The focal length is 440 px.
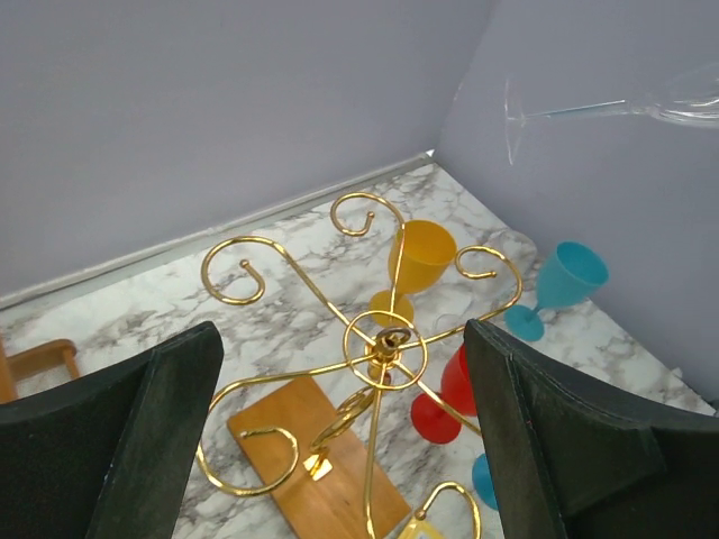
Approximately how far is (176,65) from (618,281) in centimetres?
81.1

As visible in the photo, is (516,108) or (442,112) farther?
(442,112)

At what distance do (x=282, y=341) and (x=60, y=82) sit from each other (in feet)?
1.30

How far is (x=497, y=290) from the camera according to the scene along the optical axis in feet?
2.60

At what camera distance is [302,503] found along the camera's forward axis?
48.8 centimetres

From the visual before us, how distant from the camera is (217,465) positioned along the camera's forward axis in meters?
0.51

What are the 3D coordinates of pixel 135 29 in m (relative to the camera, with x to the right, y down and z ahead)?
(-0.236, -0.254, 0.450)

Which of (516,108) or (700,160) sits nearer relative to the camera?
(700,160)

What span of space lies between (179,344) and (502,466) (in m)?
0.09

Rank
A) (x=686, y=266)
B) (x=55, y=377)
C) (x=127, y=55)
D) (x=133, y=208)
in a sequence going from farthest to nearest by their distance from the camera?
(x=686, y=266)
(x=133, y=208)
(x=55, y=377)
(x=127, y=55)

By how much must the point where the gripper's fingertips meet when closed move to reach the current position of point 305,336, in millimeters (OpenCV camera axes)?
(-78, 70, 493)

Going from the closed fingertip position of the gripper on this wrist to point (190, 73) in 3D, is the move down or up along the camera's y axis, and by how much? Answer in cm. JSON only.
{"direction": "up", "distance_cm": 25.9}

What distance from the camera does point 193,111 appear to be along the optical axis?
1.842 ft

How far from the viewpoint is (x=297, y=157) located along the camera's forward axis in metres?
0.75

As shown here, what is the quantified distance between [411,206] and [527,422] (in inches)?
31.77

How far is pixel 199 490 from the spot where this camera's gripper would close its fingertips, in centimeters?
44.3

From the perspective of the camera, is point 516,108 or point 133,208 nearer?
point 133,208

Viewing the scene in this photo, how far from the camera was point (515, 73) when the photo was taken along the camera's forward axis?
825 mm

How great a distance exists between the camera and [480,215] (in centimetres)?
91.9

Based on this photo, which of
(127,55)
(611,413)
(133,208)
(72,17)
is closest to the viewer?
(611,413)

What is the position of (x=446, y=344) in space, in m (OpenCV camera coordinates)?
(0.131, 0.108, 0.695)

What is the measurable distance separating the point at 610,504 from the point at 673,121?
792mm

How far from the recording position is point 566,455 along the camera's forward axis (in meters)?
0.08

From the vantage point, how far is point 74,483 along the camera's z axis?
7.3cm

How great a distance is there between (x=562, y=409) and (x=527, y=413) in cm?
1.8

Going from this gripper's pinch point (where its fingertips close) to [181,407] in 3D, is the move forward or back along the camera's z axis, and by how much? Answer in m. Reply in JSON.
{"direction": "back", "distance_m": 0.034}

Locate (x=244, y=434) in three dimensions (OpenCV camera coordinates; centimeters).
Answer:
(-14.0, 18.6, 51.3)
